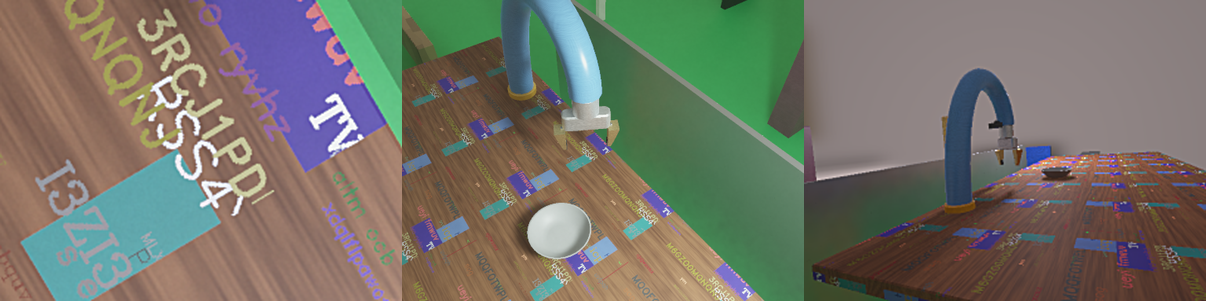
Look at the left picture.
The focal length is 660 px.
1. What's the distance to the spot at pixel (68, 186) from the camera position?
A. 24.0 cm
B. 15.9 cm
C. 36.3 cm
A.
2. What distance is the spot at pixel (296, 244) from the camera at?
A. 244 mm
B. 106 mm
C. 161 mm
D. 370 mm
A.
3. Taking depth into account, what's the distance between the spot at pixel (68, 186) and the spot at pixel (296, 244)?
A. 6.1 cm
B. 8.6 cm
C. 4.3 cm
B.
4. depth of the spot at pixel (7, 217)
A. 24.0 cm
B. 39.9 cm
A.
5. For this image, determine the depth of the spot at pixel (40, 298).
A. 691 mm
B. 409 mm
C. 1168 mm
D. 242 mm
D.
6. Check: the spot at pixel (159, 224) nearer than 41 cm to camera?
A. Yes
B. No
A.
